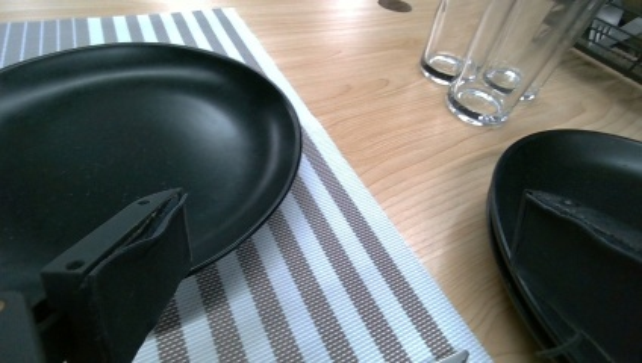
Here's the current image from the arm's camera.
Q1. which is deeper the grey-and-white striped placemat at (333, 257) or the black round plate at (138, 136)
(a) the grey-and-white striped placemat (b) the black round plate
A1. b

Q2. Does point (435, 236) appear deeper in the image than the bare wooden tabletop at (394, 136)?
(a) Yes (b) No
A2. b

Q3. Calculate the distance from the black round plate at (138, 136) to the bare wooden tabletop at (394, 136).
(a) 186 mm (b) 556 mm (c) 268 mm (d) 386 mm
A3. a

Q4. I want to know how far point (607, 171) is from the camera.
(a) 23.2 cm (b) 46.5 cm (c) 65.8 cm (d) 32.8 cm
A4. a

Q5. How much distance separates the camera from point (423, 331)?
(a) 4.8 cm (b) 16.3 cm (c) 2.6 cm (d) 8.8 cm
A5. b

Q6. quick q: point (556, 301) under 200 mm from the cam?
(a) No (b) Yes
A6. b

